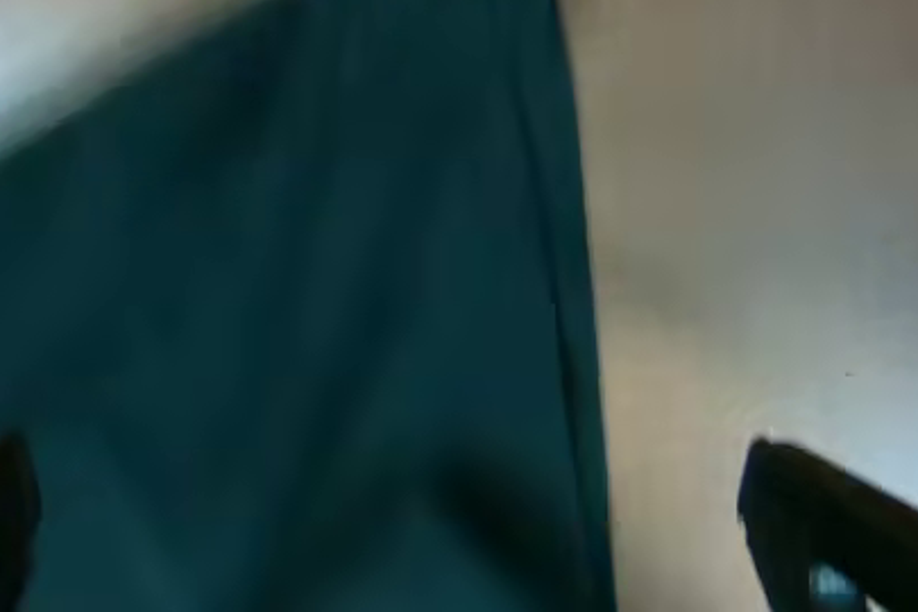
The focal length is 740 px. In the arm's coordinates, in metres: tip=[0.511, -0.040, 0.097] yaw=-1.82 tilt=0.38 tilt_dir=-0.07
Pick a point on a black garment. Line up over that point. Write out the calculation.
Black garment: pixel (252, 291)
Spot straight below the gripper: (432, 309)
Gap right in the image: about -0.049 m
Gap up in the image: about 0.004 m
Image right, in the arm's axes = (cos(yaw), sin(yaw)) = (cos(-1.82), sin(-1.82)) = (-0.247, -0.969)
Image up, in the arm's axes = (-sin(yaw), cos(yaw)) = (0.969, -0.247)
Move = gap right * image right + gap up * image up = -0.049 * (-0.247, -0.969) + 0.004 * (0.969, -0.247) = (0.016, 0.046) m
Goal = tip + move = (0.511, -0.040) + (0.016, 0.046) = (0.527, 0.006) m
Length of the move = sqrt(0.016^2 + 0.046^2) = 0.049 m
Lined up to begin with (within 0.02 m)? 0.049 >= 0.02, so no
